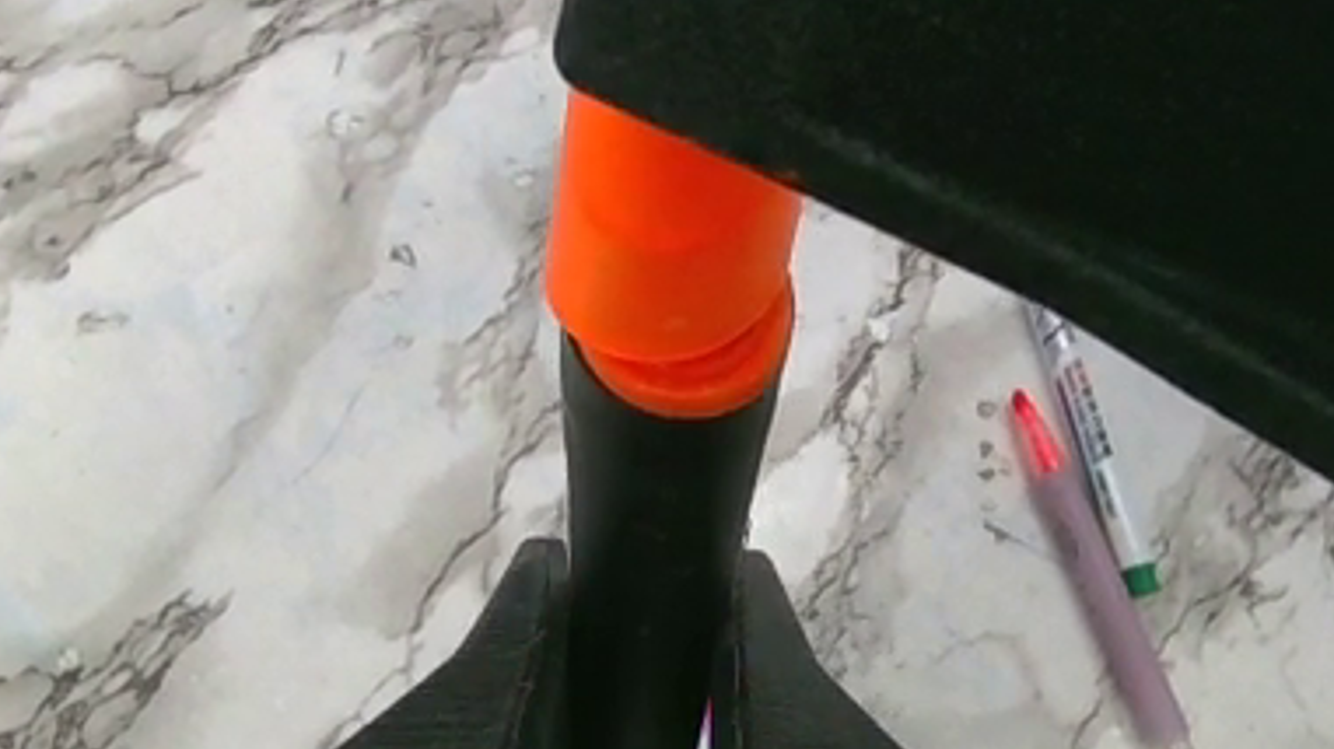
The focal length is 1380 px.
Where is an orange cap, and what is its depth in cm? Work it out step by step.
Location: (674, 239)
Edge pixels: (551, 242), (790, 279)
Size in pixels = sqrt((790 - 551)^2 + (279 - 242)^2) = 242 px
True size: about 1.7 cm
Depth = focal length * true size / size in pixels = 1380 * 1.7 / 242 = 9.7 cm
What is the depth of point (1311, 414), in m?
0.064
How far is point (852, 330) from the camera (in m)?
0.388
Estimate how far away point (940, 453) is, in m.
0.379
